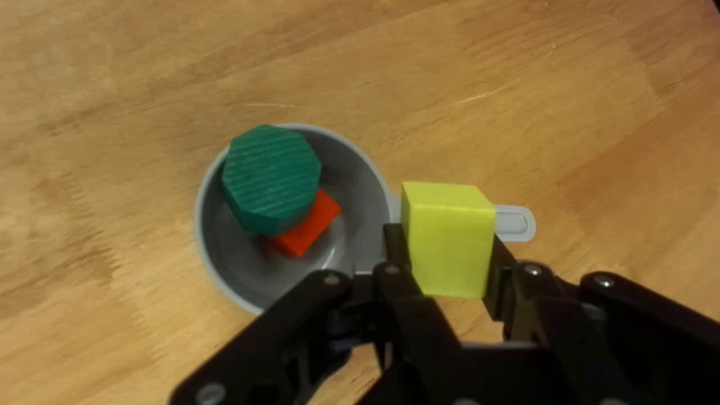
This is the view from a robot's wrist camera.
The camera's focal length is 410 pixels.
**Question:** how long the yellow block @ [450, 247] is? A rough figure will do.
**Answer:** 44 mm

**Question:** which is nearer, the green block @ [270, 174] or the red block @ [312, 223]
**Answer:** the green block

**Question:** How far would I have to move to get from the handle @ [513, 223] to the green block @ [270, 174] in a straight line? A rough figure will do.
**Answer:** 129 mm

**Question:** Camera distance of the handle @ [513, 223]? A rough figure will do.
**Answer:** 216 mm

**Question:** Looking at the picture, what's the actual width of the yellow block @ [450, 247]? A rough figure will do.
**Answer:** 30 mm

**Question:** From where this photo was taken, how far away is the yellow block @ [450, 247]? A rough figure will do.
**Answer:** 146 mm

